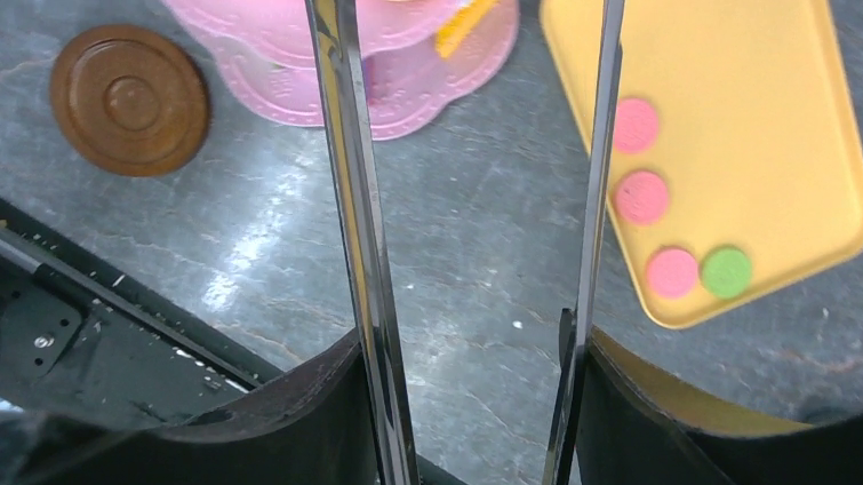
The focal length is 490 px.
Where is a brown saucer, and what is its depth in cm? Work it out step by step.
Position in the image: (129, 102)
Endpoints: (52, 100), (207, 100)
Size in the image = 207 - 52 = 155 px
Actual size ≈ 11.1 cm
Distance = focal length × actual size / size in the image = 490 × 11.1 / 155 = 35.1 cm
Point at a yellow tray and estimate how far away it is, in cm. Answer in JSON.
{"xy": [732, 56], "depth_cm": 40.0}
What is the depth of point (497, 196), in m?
0.410
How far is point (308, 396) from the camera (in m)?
0.086
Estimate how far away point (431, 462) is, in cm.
45.5
